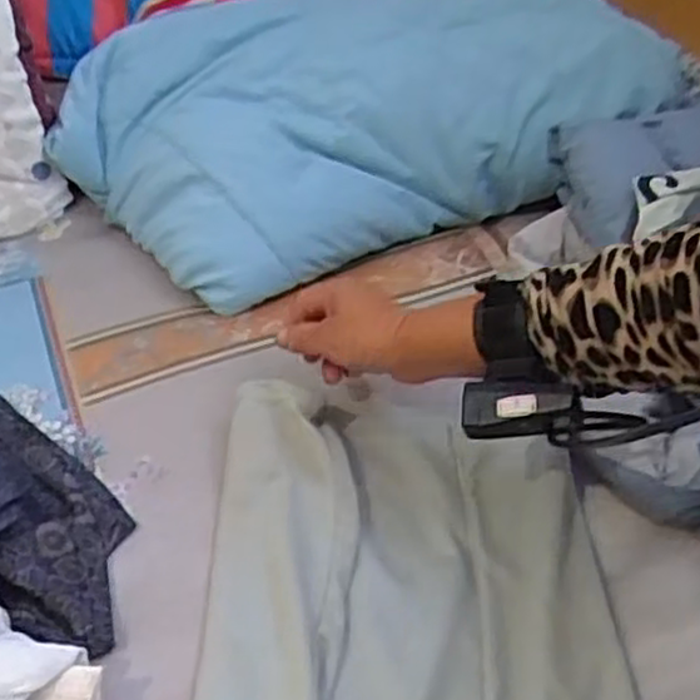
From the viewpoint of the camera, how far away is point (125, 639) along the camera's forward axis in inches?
22.47

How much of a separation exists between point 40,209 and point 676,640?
0.69 meters

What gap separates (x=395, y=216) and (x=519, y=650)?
0.40 meters

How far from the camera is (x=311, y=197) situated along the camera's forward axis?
0.79m

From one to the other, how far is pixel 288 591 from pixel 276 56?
1.673 feet

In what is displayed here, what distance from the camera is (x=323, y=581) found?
60.5cm

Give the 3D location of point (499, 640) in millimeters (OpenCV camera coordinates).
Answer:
(95, 187, 579)

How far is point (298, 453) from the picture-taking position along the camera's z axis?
65.4 centimetres

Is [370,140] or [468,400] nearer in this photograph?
[468,400]

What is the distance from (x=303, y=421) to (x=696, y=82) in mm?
625

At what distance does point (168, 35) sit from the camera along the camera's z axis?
91.6cm

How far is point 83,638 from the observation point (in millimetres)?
564

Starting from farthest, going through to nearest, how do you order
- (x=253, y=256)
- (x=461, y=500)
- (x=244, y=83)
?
(x=244, y=83) > (x=253, y=256) > (x=461, y=500)

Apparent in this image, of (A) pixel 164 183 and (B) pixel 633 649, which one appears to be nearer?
(B) pixel 633 649

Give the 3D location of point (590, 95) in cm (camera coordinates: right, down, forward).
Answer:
(21.2, -22.4, 82.2)

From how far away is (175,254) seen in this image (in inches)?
31.25

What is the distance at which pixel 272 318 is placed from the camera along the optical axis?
0.78m

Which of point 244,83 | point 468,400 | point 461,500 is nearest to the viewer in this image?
point 468,400

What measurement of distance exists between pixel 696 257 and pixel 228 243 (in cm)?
39.2

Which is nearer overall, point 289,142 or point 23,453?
point 23,453

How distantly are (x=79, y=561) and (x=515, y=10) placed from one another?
24.63 inches

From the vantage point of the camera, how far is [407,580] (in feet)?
2.00

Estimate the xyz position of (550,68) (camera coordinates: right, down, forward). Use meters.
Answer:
(0.175, -0.247, 0.815)
